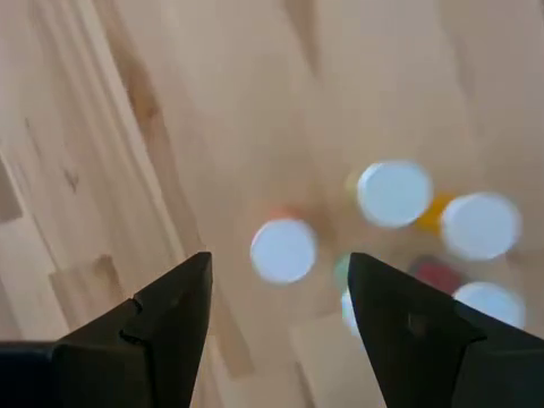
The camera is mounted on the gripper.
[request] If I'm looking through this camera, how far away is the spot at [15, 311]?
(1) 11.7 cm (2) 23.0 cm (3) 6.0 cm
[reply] 2
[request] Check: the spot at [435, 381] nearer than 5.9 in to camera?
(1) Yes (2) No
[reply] 1
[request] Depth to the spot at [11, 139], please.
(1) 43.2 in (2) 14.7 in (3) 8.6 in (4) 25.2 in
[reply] 3
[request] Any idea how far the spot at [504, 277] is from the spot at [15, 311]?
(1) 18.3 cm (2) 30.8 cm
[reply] 2
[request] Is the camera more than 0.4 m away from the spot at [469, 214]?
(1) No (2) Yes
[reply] 1
